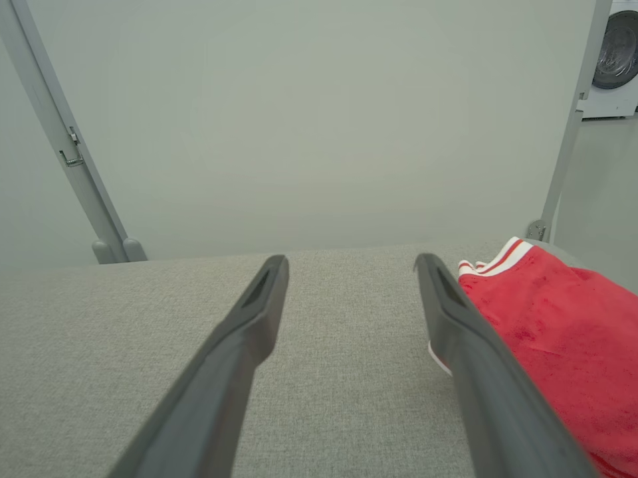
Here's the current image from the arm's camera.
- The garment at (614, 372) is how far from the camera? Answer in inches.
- Roughly 6.7 in.
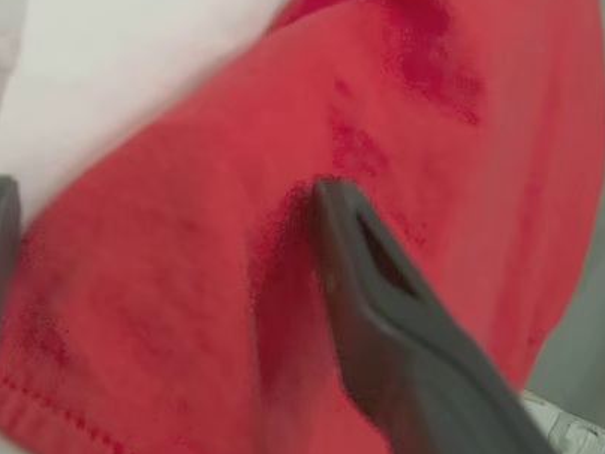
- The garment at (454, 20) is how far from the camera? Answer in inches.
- Roughly 5.2 in.
